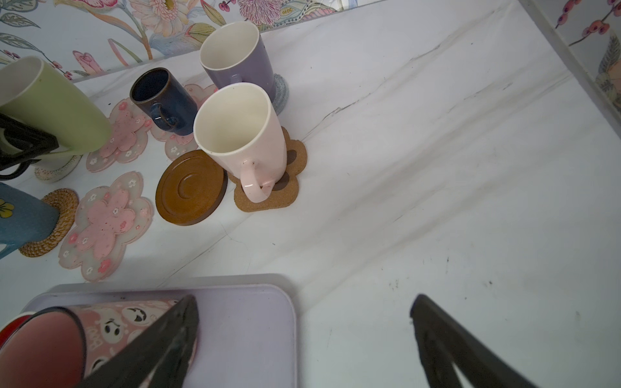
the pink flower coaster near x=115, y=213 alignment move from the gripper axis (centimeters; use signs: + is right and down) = (-28.6, 10.3)
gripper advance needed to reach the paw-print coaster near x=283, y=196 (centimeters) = 18.4
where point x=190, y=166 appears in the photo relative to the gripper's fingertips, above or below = above
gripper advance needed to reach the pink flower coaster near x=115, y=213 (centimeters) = 22.2
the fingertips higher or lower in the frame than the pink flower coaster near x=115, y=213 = lower
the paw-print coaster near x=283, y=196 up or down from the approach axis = down
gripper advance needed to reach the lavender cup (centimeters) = 30.8
